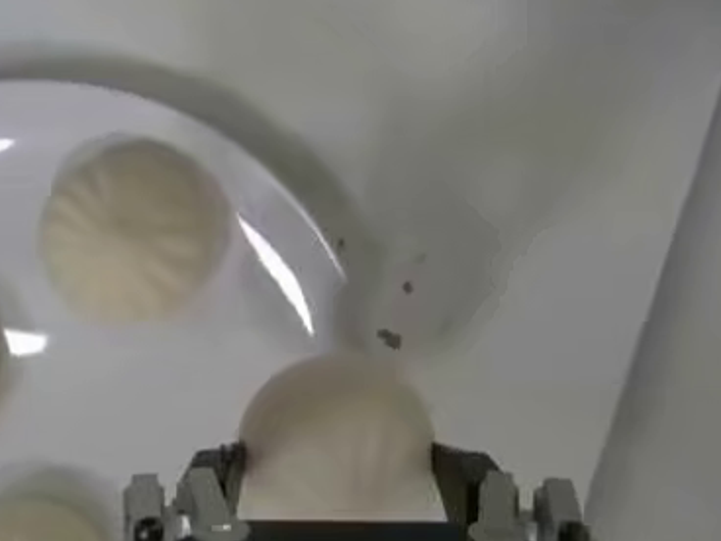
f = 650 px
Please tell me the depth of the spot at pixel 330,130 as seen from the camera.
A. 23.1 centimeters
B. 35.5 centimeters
B. 35.5 centimeters
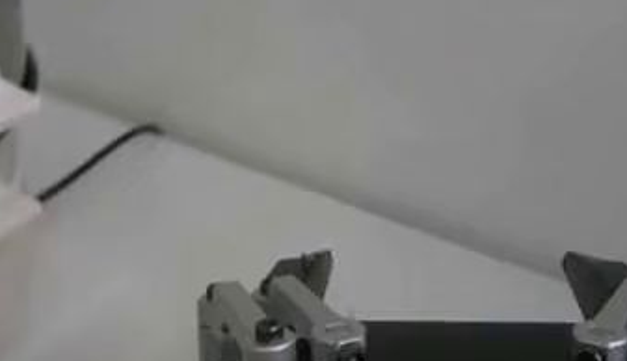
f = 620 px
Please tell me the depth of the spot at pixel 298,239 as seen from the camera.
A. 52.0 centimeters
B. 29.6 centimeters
A. 52.0 centimeters
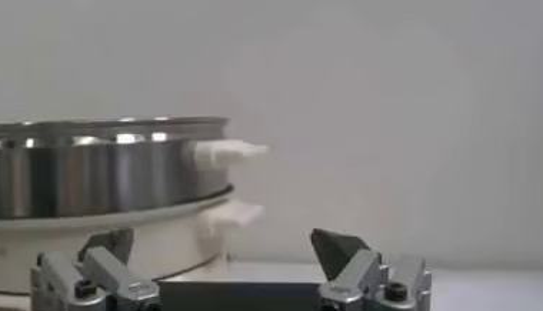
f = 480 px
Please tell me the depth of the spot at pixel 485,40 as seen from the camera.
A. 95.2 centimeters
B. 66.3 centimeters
B. 66.3 centimeters
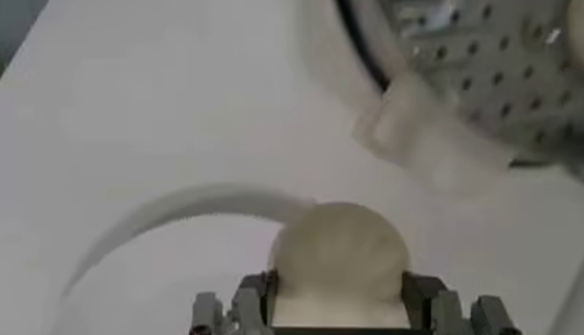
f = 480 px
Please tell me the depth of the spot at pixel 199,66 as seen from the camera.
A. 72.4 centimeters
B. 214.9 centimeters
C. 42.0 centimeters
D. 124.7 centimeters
C. 42.0 centimeters
